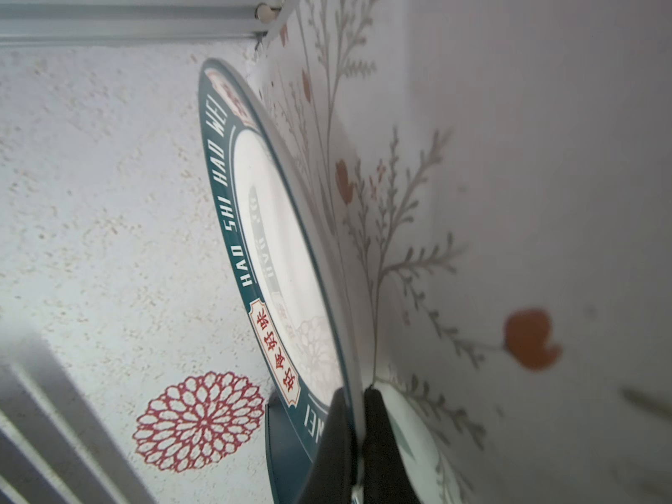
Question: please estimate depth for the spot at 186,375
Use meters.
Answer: 0.410 meters

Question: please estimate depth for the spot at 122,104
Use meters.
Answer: 0.286 meters

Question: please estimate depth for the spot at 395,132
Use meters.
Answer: 0.065 meters

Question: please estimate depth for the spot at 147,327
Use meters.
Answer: 0.369 meters

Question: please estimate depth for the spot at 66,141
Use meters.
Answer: 0.282 meters

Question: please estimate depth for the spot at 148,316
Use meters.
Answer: 0.364 meters

